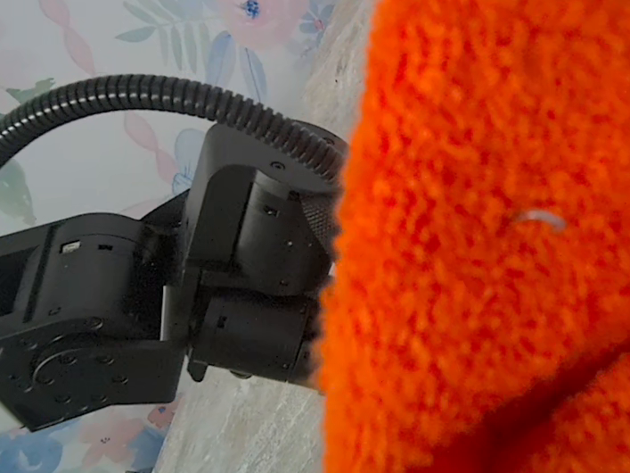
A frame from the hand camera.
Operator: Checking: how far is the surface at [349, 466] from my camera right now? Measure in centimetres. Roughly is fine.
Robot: 6
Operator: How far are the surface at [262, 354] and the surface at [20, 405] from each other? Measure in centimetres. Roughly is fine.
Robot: 10
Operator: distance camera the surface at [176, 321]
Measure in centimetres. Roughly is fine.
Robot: 31
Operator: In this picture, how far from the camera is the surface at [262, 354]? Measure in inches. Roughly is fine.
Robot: 12
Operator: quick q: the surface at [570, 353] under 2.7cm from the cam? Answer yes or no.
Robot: No.
